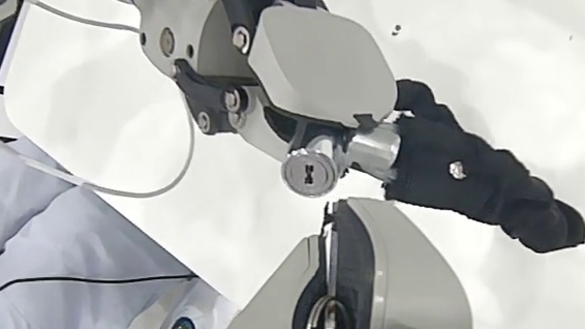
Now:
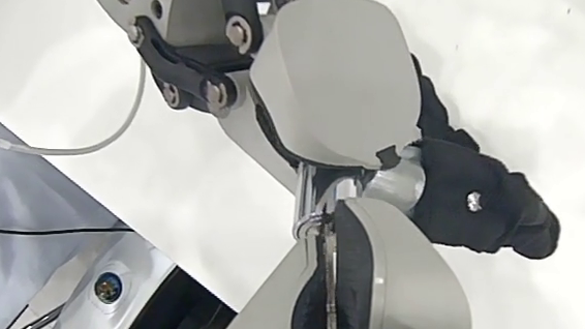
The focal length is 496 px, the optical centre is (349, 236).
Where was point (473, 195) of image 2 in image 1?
moved
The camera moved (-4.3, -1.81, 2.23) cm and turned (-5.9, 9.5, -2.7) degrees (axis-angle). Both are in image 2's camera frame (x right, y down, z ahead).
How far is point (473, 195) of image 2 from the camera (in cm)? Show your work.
Same point in image 1: it moved, so can't triangulate
Estimated depth: about 16.5 cm
